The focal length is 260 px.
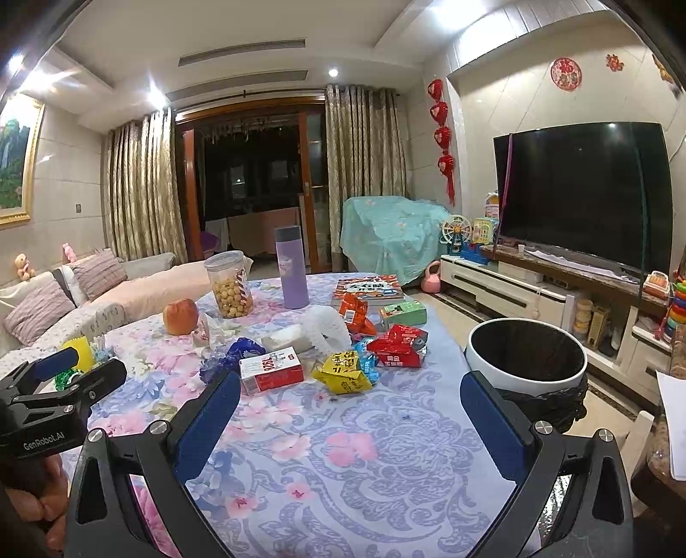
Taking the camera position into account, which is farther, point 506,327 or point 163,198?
point 163,198

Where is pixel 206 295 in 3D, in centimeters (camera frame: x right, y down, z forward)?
(-46.1, 0.4, 77.1)

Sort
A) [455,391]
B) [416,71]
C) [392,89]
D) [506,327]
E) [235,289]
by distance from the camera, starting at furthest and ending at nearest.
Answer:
1. [392,89]
2. [416,71]
3. [235,289]
4. [506,327]
5. [455,391]

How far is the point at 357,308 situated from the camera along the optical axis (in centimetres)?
44.5

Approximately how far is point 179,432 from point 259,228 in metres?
3.961

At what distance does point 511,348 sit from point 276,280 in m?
0.742

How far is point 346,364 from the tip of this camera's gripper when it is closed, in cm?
18.6

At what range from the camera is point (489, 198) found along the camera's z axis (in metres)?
1.720

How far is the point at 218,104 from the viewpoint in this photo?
2.029 m

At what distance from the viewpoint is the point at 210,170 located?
3023 millimetres

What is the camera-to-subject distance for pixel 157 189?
2.011 meters

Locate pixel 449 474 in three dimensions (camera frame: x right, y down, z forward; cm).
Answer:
(9.0, 16.1, 18.3)

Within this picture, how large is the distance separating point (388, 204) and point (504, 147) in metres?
1.277

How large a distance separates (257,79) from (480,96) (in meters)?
2.033

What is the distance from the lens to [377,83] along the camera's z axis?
7.338 ft

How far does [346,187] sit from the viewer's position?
103.38 inches

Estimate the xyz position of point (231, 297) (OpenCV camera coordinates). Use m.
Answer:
(-0.275, 0.007, 0.579)

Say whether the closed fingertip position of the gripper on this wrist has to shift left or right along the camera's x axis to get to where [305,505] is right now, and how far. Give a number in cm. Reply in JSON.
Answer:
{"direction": "left", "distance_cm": 3.7}

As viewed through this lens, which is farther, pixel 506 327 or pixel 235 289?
pixel 235 289

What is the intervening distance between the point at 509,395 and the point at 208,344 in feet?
1.497

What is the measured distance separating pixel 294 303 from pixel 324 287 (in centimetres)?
15.8

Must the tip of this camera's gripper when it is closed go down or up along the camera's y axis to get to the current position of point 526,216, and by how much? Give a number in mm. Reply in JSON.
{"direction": "up", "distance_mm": 500}

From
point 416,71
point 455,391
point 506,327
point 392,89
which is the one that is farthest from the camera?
point 392,89

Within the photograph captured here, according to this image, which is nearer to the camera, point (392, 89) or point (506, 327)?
point (506, 327)

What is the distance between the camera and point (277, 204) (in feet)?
11.525

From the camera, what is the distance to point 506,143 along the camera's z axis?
1.232m

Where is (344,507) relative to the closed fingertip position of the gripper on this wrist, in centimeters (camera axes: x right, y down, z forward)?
(-0.4, 13.9, 3.7)
